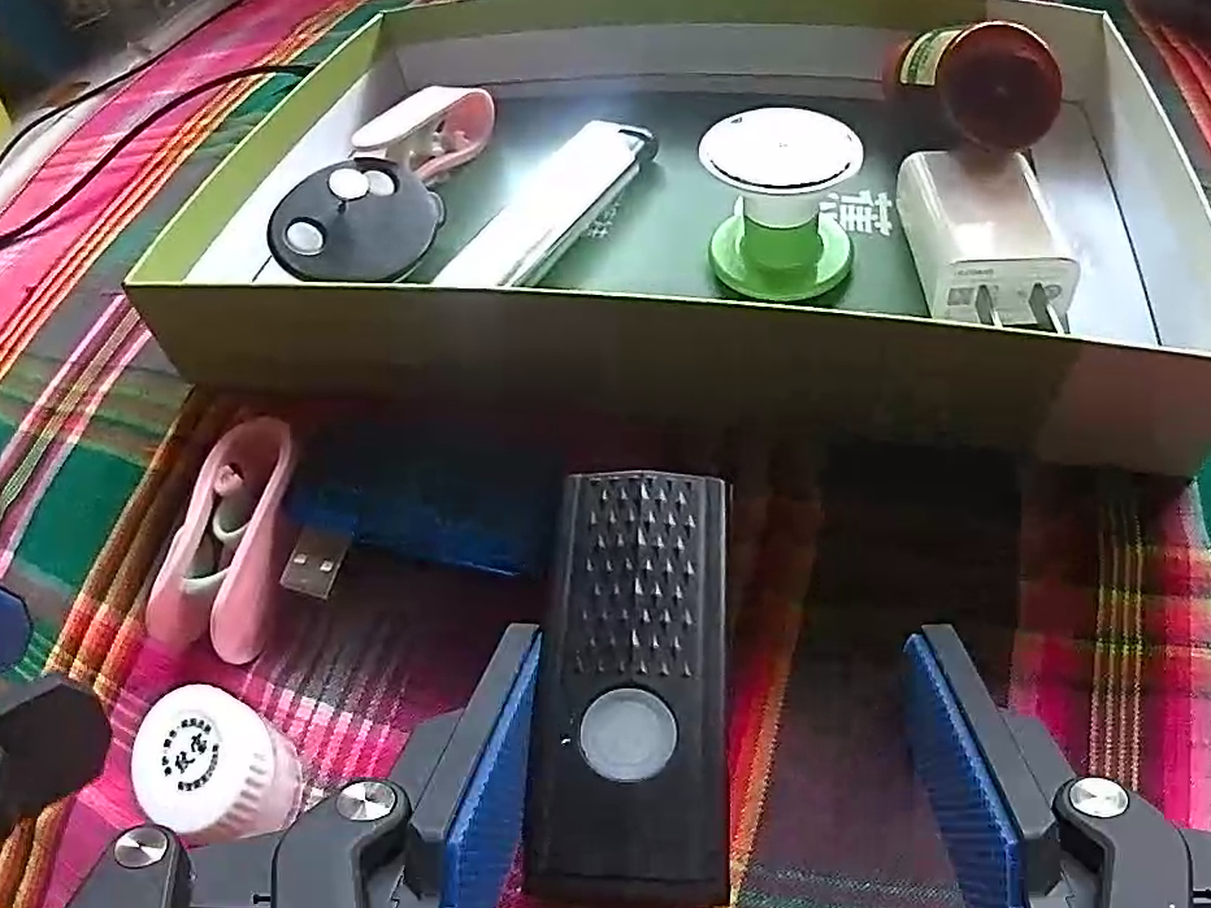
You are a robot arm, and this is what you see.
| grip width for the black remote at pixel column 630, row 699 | 1.0 inches |
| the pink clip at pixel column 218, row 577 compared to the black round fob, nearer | the pink clip |
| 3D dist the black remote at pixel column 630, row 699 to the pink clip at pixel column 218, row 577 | 3.4 inches |
